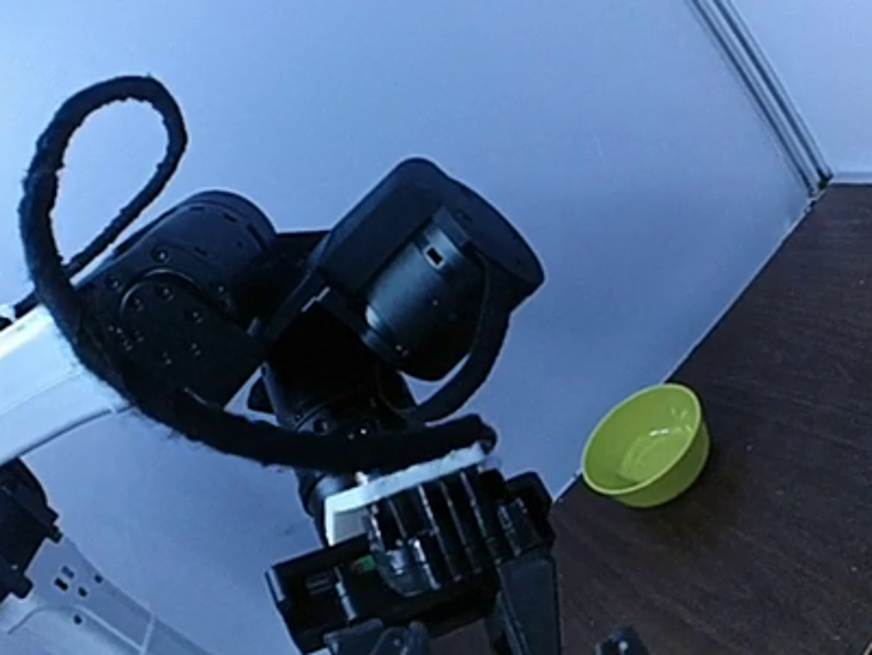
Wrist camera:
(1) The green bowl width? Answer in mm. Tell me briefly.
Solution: Just about 107 mm.
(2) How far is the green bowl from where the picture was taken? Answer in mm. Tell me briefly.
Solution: Around 621 mm.
